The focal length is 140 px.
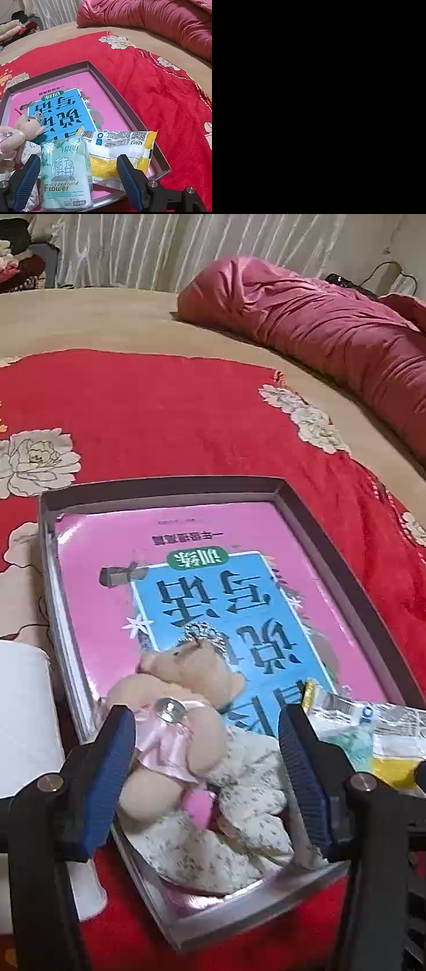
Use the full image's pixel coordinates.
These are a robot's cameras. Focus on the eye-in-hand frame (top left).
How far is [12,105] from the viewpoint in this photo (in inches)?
10.50

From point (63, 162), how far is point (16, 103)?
0.764 feet

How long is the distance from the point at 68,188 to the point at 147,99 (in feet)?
0.64

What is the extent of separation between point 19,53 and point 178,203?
0.96 meters

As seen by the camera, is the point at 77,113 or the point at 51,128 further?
the point at 77,113

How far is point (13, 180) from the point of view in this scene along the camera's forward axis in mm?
62

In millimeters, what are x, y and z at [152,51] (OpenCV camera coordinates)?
(172, -194, 443)

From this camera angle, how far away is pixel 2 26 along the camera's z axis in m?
1.23

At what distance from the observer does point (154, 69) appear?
0.32 metres

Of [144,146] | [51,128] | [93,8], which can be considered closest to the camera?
[144,146]

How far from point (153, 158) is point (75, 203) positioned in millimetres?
103

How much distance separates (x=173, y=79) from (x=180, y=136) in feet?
0.51

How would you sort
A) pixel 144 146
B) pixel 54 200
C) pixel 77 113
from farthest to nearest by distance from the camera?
pixel 77 113 → pixel 144 146 → pixel 54 200

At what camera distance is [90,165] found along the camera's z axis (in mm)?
137

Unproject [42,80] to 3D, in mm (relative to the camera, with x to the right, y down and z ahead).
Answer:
(-155, -68, 312)

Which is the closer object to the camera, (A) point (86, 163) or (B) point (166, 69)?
(A) point (86, 163)

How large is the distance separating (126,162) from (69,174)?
57 millimetres

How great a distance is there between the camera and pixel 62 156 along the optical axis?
4.90 inches

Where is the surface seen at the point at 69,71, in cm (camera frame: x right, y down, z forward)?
(-8.8, -8.7, 33.0)

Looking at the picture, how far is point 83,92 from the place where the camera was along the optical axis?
279 millimetres

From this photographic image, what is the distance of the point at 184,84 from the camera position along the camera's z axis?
275 mm

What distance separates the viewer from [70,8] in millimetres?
2144

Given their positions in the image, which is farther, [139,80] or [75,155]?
[139,80]
